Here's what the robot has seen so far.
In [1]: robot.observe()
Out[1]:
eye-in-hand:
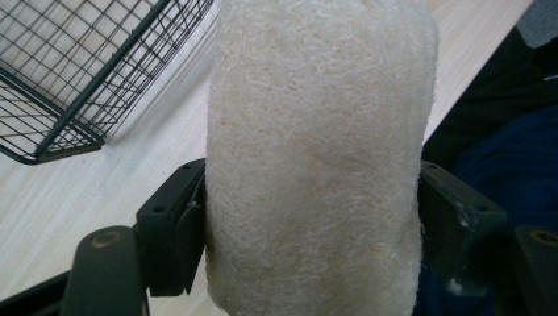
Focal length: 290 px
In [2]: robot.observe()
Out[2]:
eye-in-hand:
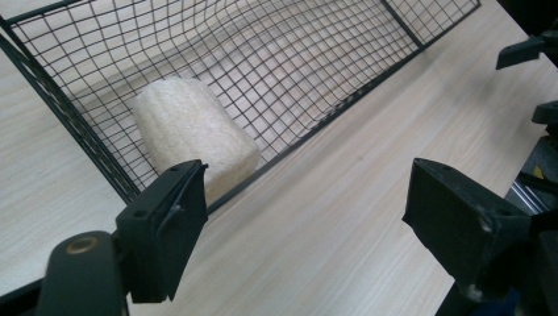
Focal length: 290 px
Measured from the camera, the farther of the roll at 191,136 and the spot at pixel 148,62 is the spot at pixel 148,62.
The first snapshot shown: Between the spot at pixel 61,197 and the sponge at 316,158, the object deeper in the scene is the spot at pixel 61,197.
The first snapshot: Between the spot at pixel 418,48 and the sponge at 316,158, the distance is 3.2 centimetres.
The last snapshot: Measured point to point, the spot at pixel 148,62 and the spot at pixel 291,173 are 15.6 centimetres apart.
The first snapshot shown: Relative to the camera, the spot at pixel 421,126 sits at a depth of 6.6 centimetres.
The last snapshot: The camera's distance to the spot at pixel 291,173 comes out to 25.7 centimetres.
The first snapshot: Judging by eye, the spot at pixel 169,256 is 6.7 centimetres from the camera.
